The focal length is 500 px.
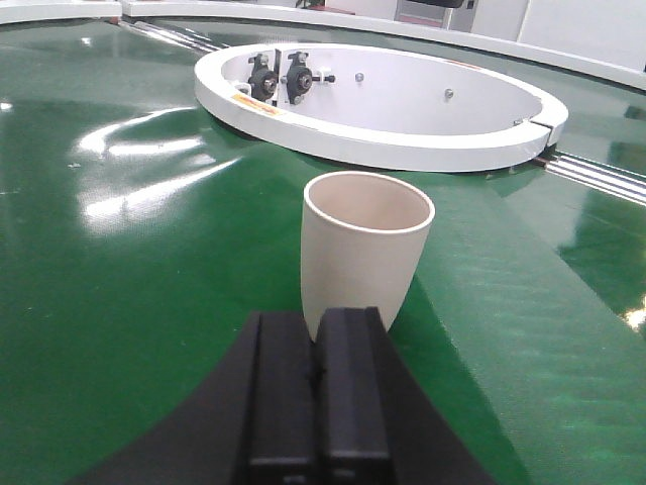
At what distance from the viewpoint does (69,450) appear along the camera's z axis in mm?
240

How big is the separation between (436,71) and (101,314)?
928 millimetres

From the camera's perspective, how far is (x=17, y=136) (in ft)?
1.820

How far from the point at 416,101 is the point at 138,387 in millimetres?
961

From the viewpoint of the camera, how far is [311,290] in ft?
0.985

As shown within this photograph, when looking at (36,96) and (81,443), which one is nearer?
(81,443)

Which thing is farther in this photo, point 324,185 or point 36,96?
point 36,96

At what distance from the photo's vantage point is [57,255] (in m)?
0.375

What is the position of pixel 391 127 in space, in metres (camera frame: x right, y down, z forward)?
(0.183, -0.209, 1.143)

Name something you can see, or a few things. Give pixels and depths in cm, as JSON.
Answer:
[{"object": "cream cup", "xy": [365, 248], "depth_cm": 26.3}]

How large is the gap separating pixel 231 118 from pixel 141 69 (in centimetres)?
32.2

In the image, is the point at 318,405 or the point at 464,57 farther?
the point at 464,57

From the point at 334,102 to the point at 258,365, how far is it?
105.3 centimetres

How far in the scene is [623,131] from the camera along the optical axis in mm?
889

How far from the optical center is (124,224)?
425 millimetres

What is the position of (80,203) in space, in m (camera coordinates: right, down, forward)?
(-0.205, -0.014, 0.445)

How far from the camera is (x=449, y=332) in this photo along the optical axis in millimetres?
352

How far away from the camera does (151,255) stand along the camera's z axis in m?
0.390
